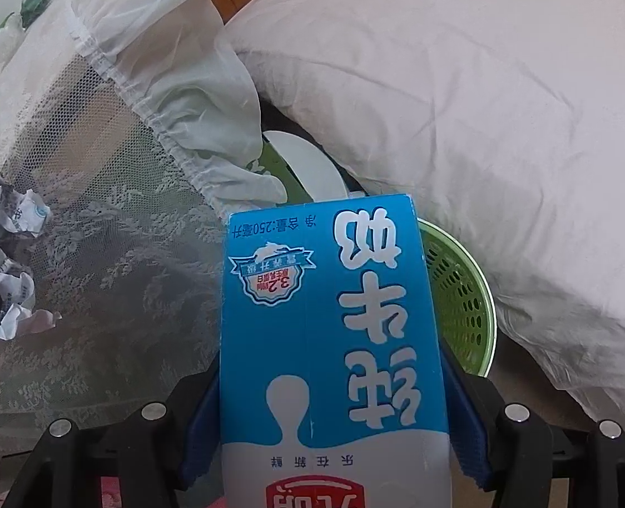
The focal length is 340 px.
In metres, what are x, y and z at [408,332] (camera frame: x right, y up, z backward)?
(0.026, -0.021, -0.088)

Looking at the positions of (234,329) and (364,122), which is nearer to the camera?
(234,329)

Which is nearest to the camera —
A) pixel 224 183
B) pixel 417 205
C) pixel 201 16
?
pixel 201 16

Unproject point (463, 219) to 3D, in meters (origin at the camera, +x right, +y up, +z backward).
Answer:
(0.194, 0.045, -0.410)

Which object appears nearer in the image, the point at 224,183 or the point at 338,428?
the point at 338,428

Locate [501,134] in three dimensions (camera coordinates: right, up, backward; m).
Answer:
(0.247, 0.159, -0.384)

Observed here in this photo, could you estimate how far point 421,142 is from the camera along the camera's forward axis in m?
0.420

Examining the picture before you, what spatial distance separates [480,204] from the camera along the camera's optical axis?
1.291 feet

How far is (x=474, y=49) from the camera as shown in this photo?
1.368 feet

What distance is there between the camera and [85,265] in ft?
0.965

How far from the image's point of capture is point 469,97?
1.328 ft

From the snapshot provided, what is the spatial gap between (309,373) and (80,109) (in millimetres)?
236

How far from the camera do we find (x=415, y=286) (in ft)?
0.305

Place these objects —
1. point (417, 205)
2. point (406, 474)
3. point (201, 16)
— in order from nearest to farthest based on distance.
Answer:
1. point (406, 474)
2. point (201, 16)
3. point (417, 205)

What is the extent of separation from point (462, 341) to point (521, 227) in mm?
170

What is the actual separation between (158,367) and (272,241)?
1.677 ft

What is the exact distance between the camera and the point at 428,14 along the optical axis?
44.9 centimetres

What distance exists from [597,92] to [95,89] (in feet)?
2.095

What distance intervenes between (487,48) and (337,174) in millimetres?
325

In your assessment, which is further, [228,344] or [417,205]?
[417,205]

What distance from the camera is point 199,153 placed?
0.274m

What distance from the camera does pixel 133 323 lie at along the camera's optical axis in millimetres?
419

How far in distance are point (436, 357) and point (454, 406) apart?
0.60 inches
